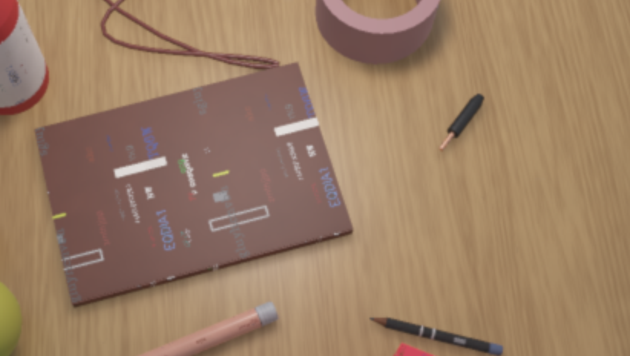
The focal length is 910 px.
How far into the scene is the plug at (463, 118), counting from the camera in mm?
about 755 mm
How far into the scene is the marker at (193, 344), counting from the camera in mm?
about 667 mm
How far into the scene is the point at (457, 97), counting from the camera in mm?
about 775 mm
